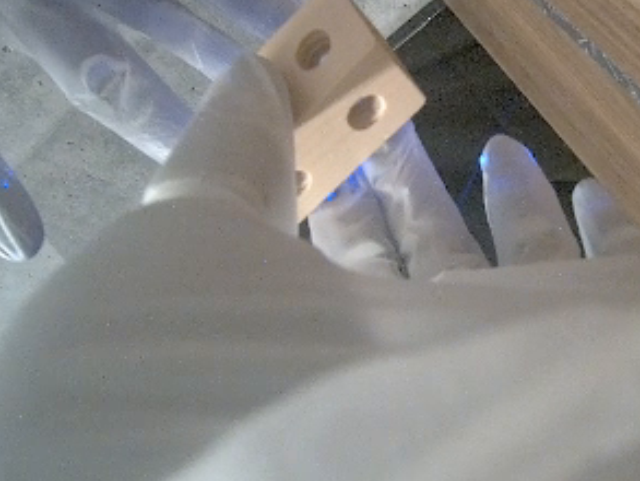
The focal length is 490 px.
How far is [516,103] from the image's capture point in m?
0.605

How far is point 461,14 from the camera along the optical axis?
64.2 cm

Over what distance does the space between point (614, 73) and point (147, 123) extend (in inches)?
10.46

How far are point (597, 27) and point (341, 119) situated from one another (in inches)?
8.51

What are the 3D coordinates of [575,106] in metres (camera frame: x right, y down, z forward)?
(0.231, -0.113, 0.404)

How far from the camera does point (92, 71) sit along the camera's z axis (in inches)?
7.49

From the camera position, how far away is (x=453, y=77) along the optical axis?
69.4cm

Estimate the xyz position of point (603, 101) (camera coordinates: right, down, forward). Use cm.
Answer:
(21.4, -9.8, 33.1)

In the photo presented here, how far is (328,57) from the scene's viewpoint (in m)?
0.143

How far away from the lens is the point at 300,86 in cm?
14.6

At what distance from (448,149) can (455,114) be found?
0.170ft

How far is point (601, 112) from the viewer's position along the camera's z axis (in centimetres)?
35.0

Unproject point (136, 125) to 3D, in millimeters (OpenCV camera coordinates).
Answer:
(-61, -37, 195)

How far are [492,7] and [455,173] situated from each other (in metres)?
0.211

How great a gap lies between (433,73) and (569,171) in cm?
27.7

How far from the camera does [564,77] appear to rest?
1.266 feet

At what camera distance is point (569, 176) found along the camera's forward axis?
525 millimetres
